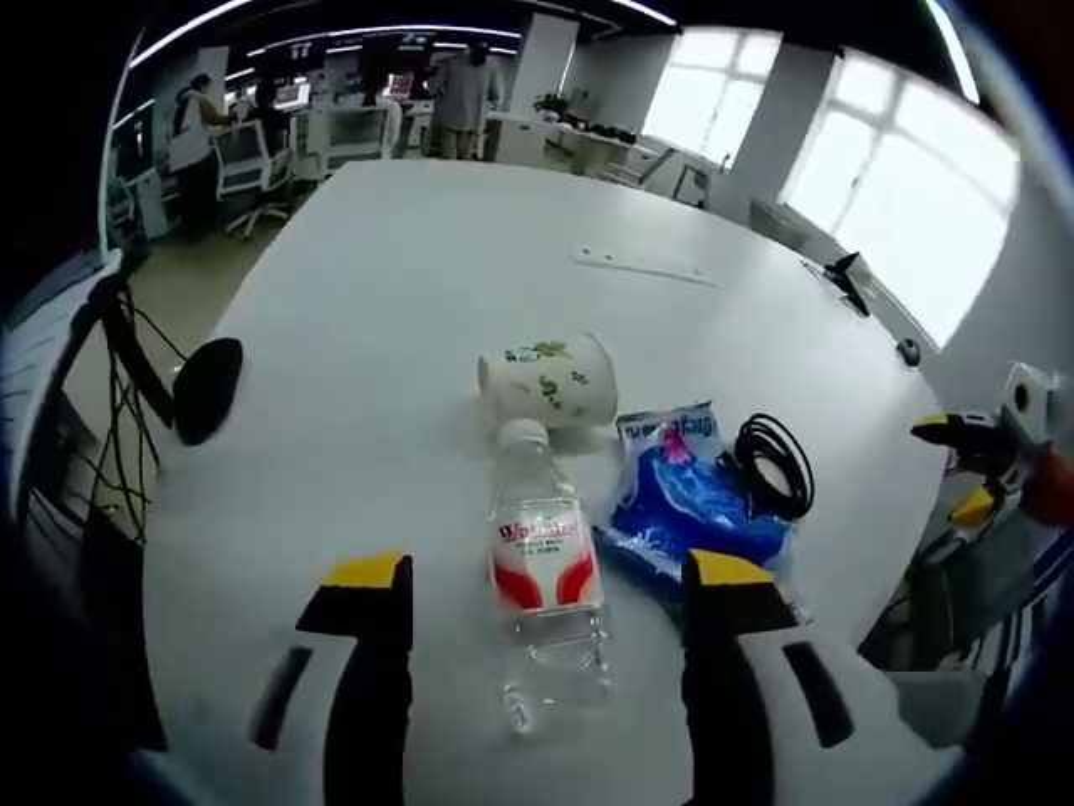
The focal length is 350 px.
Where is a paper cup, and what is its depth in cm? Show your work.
Pixel: (554, 382)
Endpoints: (484, 396), (614, 376)
Size in pixels = √((614 − 484)² + (396 − 376)²) = 132 px
Physical size ≈ 8.5 cm
Distance from the camera = focal length × physical size / size in pixels = 350 × 8.5 / 132 = 22.5 cm
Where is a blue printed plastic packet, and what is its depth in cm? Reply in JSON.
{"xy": [683, 502], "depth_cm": 20.5}
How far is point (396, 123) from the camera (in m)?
1.65
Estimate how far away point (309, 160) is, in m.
2.18
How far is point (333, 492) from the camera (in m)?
0.19
